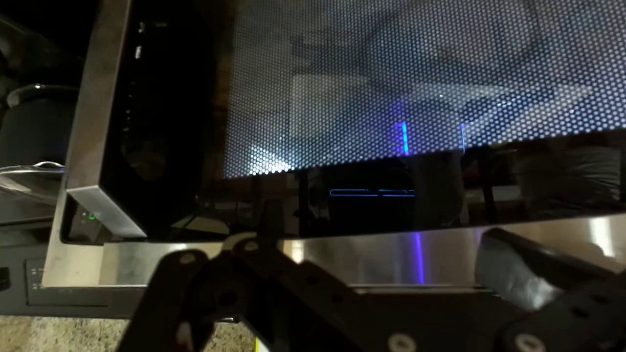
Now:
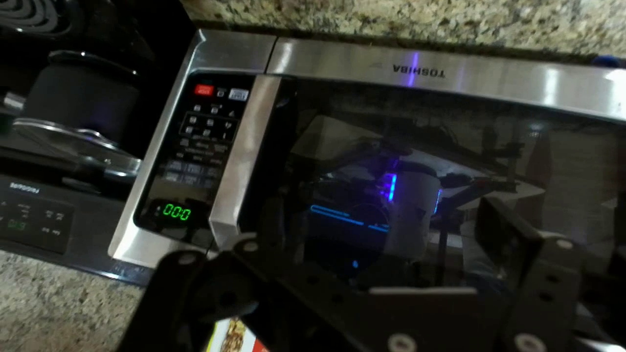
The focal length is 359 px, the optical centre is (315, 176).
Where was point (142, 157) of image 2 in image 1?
hidden
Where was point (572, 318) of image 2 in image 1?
on the gripper
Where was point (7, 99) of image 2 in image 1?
out of view
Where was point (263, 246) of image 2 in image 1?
on the gripper
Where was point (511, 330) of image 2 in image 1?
on the gripper
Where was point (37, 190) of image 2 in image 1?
hidden
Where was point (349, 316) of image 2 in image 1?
on the gripper
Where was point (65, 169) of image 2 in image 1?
hidden
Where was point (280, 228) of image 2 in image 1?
on the gripper
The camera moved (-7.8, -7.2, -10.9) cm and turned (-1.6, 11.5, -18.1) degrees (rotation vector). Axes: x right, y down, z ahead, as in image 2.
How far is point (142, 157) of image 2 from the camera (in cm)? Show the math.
Match in image 1: hidden, so can't triangulate
Estimated depth ~ 49.1 cm
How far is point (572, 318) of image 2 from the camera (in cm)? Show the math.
Match in image 1: it moves with the camera, so can't triangulate
Estimated depth ~ 7.8 cm
